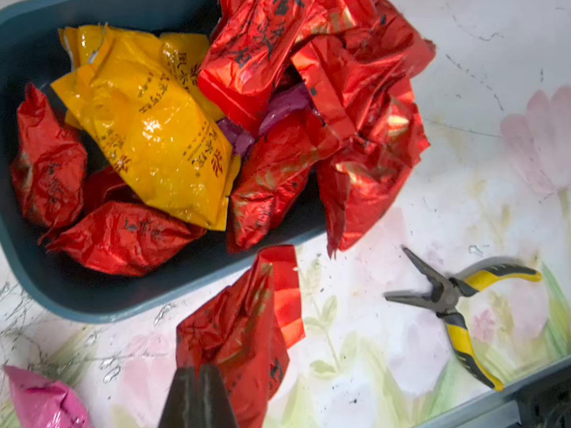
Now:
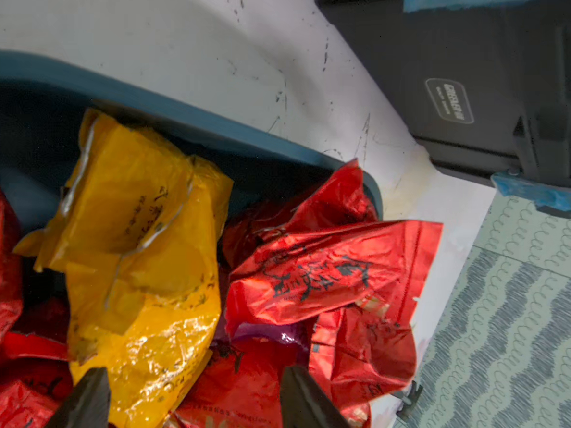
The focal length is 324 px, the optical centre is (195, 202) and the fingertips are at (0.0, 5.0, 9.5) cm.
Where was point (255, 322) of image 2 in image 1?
[254, 97]
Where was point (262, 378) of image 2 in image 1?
[287, 131]
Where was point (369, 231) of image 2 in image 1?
out of view
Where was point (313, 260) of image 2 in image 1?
[258, 24]
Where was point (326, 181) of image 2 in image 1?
out of view
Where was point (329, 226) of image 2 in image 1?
out of view
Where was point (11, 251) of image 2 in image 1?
[63, 122]
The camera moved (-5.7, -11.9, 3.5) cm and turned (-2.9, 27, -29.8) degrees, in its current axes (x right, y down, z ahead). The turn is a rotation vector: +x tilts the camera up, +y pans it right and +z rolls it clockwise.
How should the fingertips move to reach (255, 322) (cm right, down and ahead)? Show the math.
Match in image 1: (254, 97)
Lens distortion: small
Corrected for the turn = (254, 97) rotated by (2.9, -27, 29.8) degrees = (155, 85)
Disparity in y = 85 - 322 = -237 px
Pixels from centre = 85 - 202 = -117 px
Depth = (focal length × move down - pixels from centre × move ahead) / disparity = (324 × (-11.9) - (-117) × 3.5) / (-237) = (-3855.6 - (-409.5)) / (-237) = -3446.1 / (-237) = 14.5 cm
Right of the camera ≈ 2.7 cm
Down from the camera ≈ 5.1 cm
From the fingertips = (right, down, depth) - fingertips = (2.7, 5.1, 14.5) - (0.0, 5.0, 9.5) = (2.7, 0.1, 5.0) cm
Would closing now pinch that exact spot? no
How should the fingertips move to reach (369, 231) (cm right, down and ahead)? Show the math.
Match in image 1: out of view, so can't triangulate
Depth ≈ 13.8 cm
Right of the camera = (x - centre x) × depth / focal length = (369 - 195) × 13.8 / 324 = 7.4 cm
Down from the camera = (y - centre y) × depth / focal length = (231 - 202) × 13.8 / 324 = 1.2 cm
From the fingertips = (right, down, depth) - fingertips = (7.4, 1.2, 13.8) - (0.0, 5.0, 9.5) = (7.4, -3.8, 4.3) cm
Would closing now pinch that exact spot? no
